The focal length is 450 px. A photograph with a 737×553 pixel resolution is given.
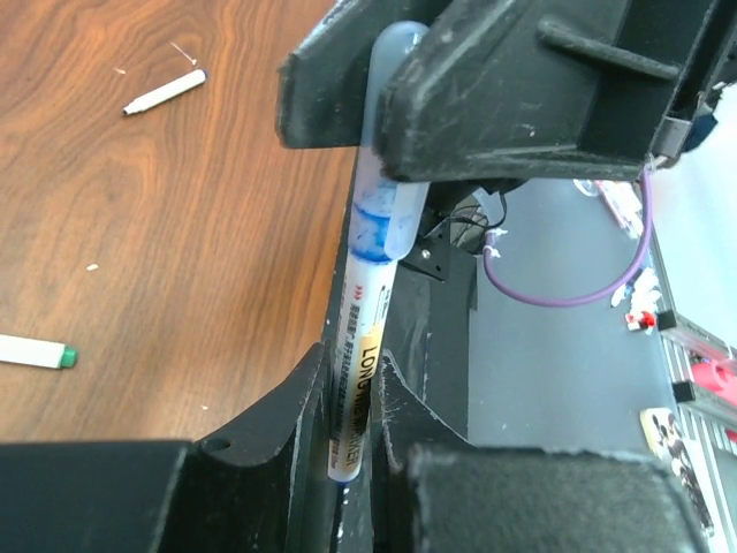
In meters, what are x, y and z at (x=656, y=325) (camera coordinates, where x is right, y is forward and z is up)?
(0.436, 0.689, -0.070)

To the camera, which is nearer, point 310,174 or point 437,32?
point 437,32

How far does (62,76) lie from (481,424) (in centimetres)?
42.7

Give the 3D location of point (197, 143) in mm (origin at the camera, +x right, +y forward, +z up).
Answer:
(-141, 353, 108)

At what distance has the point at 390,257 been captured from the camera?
0.325 feet

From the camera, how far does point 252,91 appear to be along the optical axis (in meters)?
0.408

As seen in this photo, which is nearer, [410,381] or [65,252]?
[65,252]

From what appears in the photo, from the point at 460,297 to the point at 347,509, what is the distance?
22.8 cm

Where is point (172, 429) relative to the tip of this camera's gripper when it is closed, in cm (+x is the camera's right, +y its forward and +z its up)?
(-11.3, 11.7, -6.4)

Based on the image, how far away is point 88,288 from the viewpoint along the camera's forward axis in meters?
0.269

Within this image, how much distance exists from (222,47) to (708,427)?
32.13 inches

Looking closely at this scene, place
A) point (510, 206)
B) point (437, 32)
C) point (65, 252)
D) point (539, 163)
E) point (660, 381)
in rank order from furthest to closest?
point (660, 381) > point (510, 206) > point (65, 252) > point (539, 163) > point (437, 32)

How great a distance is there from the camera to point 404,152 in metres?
0.061

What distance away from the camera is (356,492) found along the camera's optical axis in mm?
314

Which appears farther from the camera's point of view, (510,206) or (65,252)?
(510,206)

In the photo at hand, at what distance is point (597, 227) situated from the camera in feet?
2.307

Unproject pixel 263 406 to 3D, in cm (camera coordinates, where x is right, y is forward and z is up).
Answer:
(-2.3, 9.3, -2.6)

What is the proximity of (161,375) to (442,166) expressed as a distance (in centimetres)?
26.1

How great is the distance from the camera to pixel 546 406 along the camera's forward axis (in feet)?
1.524

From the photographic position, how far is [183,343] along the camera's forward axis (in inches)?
11.35

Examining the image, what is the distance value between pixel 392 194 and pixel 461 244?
0.412 meters

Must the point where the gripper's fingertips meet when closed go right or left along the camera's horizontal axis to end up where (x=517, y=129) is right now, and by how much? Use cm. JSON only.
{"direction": "right", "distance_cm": 3.4}

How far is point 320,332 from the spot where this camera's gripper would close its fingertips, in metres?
0.207

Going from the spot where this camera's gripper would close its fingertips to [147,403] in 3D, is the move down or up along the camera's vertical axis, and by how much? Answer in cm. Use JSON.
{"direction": "down", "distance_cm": 4.9}

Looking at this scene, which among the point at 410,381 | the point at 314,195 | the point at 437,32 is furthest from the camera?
the point at 314,195

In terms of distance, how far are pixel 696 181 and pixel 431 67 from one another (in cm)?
306.8

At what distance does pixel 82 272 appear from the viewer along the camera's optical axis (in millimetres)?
270
